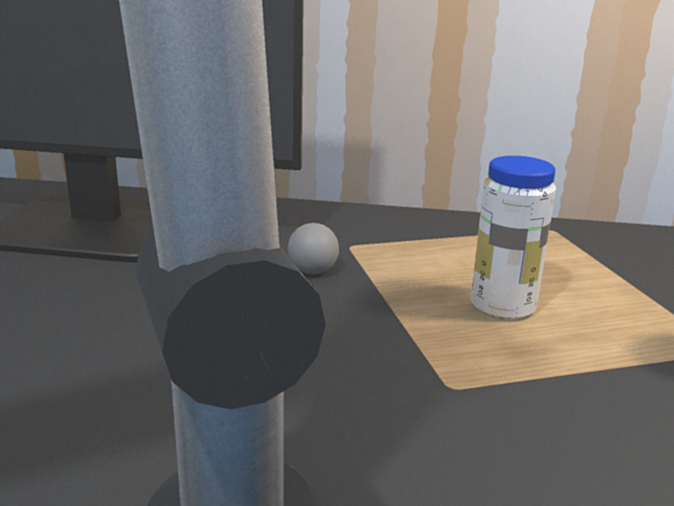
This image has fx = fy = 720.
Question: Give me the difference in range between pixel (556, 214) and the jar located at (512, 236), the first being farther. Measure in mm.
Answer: 522 mm

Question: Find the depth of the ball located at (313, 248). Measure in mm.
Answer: 774 mm

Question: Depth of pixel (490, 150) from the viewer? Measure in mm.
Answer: 1176 mm

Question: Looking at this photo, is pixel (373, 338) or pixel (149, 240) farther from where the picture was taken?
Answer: Pixel (373, 338)

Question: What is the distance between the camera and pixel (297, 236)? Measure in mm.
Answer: 783 mm

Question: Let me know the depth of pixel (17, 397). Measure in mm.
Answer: 581 mm

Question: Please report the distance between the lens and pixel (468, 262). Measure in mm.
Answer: 848 mm

